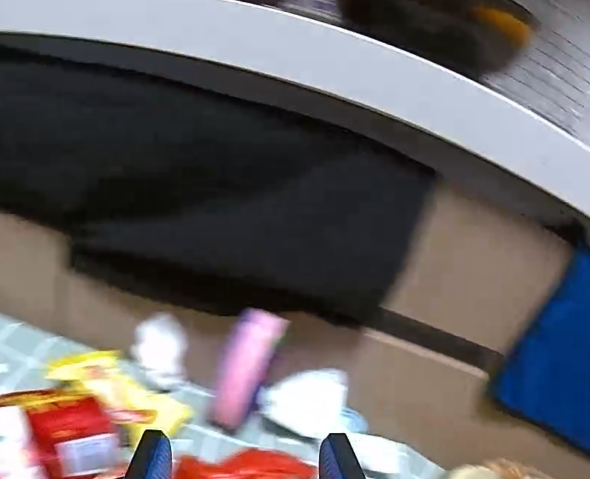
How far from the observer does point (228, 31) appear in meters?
0.318

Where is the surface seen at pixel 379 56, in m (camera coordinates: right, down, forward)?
(0.064, -0.137, 0.316)

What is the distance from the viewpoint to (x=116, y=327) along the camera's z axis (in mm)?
425

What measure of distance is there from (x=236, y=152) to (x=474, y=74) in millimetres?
408

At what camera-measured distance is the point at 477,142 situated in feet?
1.079

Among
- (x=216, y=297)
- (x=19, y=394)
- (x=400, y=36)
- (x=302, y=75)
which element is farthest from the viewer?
(x=400, y=36)

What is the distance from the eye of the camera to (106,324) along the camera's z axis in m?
0.426

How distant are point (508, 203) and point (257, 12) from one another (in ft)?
0.832

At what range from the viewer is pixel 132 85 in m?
0.349

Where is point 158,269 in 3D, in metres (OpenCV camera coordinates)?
(-0.120, 0.025, 0.387)

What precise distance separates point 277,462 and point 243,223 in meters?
0.187

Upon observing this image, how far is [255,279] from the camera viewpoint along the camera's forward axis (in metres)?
0.364

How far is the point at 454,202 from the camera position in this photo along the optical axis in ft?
1.212

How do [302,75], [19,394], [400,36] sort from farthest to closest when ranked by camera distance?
[400,36] > [302,75] > [19,394]

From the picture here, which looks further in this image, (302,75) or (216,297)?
(216,297)

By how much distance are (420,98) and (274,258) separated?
0.556 feet

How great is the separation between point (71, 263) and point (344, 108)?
291 mm

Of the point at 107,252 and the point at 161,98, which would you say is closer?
the point at 161,98

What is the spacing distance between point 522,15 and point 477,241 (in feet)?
1.074

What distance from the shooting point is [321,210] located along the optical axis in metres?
0.360

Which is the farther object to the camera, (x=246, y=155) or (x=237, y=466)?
(x=246, y=155)

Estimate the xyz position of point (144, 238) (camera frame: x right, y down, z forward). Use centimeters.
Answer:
(-12.8, -0.4, 37.7)

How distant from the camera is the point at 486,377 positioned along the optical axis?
414mm
